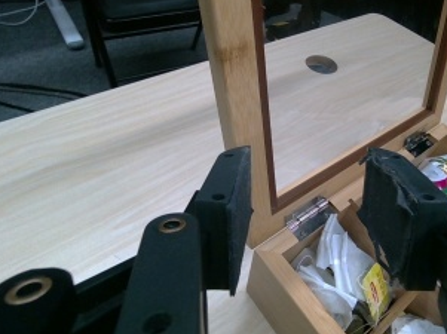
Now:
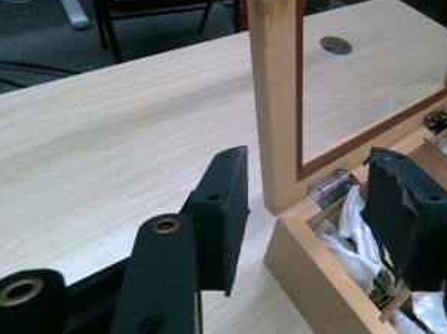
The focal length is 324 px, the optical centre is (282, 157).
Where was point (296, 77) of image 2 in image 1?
[262, 117]
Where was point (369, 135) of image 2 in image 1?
[349, 160]
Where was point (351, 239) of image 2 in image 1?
[330, 268]
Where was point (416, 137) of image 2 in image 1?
hidden
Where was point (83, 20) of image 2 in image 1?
[78, 39]
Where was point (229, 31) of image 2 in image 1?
hidden
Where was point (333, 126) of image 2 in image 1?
[308, 157]
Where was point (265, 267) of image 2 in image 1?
[247, 297]
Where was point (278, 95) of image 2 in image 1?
[245, 135]
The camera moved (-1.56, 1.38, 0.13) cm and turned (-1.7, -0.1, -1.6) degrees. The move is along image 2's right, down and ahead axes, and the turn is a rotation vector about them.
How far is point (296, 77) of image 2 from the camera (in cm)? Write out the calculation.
Same point in image 1: (262, 117)
Lens distortion: small
With the camera's turn undone = (262, 117) rotated by (1.7, 0.1, 1.6) degrees = (264, 107)
Shift in x = 264 - 296 = -32 px
Pixels from centre = 264 - 282 = -18 px
Depth = (focal length · move right - pixels from centre · move ahead) / shift = (324 · (-1.56) - (-18) · 0.13) / (-32) = (-505.44 - (-2.34)) / (-32) = -503.1 / (-32) = 15.7 cm
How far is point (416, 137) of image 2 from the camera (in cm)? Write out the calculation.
Same point in image 1: hidden, so can't triangulate
Estimated depth ≈ 26.9 cm
